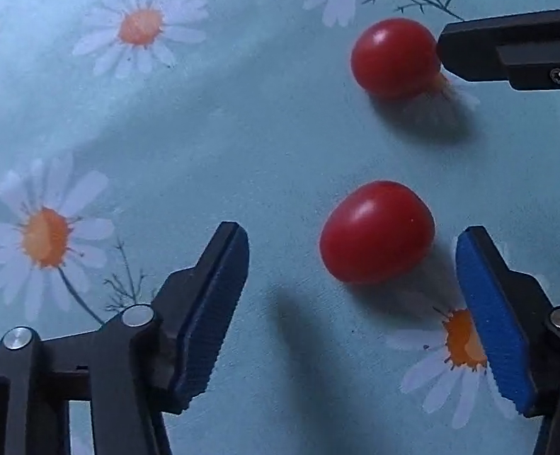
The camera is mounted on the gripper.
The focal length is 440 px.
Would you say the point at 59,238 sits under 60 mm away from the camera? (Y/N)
N
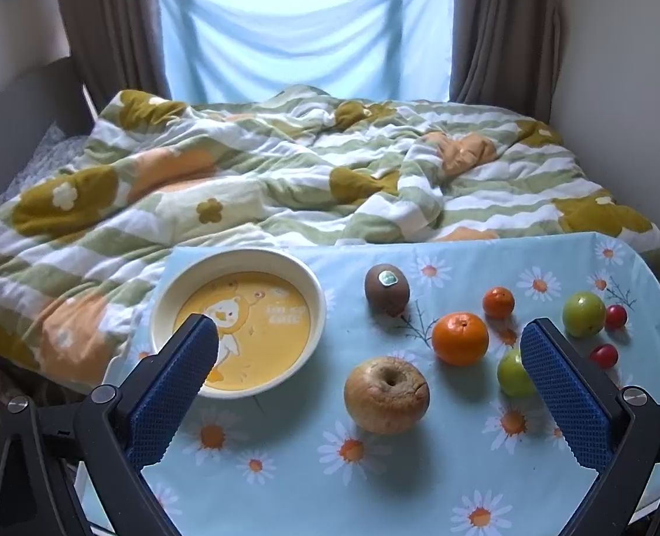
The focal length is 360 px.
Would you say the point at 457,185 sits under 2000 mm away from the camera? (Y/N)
Y
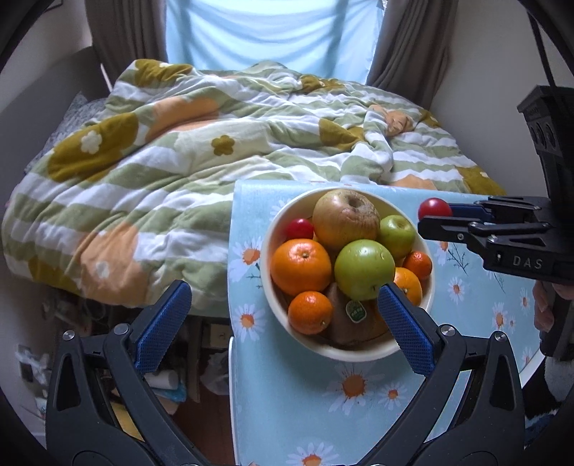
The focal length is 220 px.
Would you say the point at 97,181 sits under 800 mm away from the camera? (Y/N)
Y
